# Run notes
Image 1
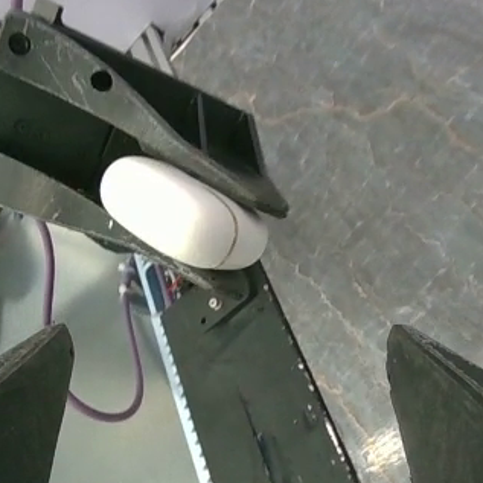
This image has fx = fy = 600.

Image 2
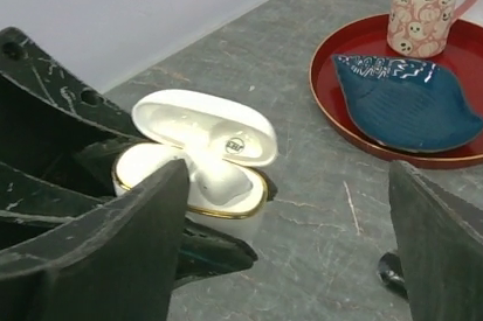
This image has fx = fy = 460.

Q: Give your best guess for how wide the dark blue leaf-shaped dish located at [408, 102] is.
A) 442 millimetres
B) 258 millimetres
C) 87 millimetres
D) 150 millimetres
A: D)
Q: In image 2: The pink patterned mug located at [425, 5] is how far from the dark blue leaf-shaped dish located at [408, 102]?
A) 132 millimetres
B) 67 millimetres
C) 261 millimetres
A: A)
